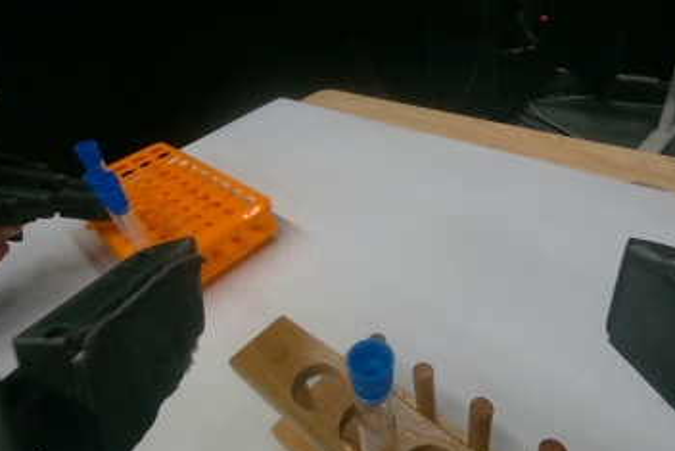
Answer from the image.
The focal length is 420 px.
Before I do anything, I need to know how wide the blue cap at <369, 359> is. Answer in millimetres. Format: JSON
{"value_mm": 14}

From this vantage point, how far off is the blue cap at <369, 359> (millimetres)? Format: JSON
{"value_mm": 144}

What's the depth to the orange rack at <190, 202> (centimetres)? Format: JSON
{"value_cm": 39.5}

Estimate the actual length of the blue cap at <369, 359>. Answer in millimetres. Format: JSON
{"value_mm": 21}

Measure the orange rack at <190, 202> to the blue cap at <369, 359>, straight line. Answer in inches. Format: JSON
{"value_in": 12.1}

